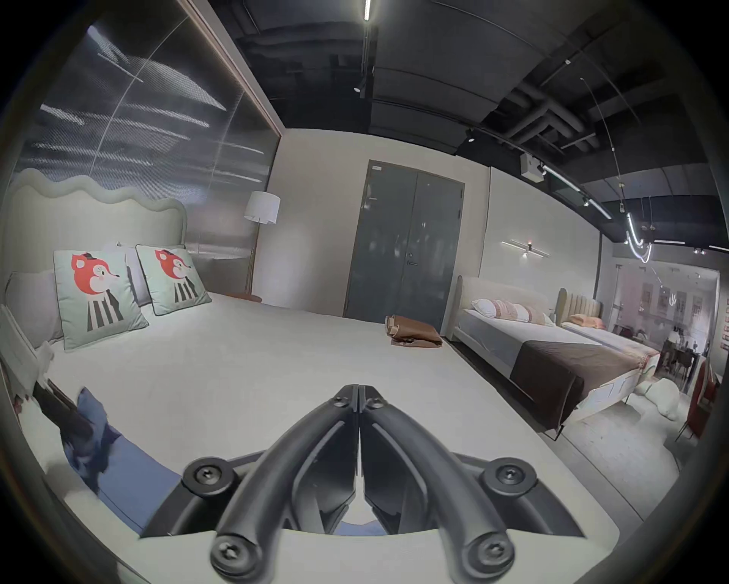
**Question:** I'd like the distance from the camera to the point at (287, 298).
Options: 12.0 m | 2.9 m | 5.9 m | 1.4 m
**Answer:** 2.9 m

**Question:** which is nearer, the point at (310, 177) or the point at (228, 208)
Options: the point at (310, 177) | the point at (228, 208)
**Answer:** the point at (228, 208)

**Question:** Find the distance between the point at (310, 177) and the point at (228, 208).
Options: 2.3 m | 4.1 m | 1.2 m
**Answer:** 1.2 m

